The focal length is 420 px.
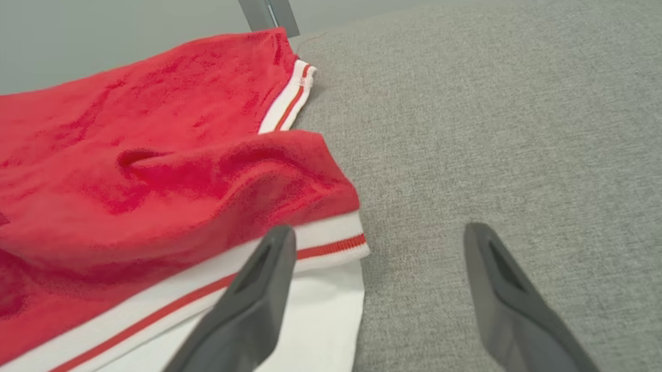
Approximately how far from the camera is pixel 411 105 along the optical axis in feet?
0.767

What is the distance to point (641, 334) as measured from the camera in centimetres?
12.0

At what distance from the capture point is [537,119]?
19.8 centimetres

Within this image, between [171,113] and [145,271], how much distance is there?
137 millimetres

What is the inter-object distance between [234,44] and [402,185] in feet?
0.563

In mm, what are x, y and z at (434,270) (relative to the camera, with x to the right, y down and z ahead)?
(39, 32, 155)

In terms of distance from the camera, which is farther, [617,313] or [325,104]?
[325,104]

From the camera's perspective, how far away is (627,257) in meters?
0.138

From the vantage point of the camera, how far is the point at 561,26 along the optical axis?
25.9cm

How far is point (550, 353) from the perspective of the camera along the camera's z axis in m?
0.068

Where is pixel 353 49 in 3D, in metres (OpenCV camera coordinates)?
(0.018, -0.101, 0.315)

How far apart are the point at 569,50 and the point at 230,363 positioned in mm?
251

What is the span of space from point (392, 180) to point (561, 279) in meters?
0.083

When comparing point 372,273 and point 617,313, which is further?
point 372,273

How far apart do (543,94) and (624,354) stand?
0.137 metres

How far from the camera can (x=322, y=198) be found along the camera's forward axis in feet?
0.477

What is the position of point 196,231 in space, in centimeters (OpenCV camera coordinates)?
(-4.7, 1.6, 15.2)

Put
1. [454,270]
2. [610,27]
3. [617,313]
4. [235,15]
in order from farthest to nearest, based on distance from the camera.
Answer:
1. [235,15]
2. [610,27]
3. [454,270]
4. [617,313]

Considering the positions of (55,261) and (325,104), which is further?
(325,104)

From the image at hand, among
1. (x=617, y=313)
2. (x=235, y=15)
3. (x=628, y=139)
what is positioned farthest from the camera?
(x=235, y=15)

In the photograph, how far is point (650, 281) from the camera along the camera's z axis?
0.426 feet

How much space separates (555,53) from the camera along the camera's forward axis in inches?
9.33

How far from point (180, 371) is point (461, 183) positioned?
14.3cm
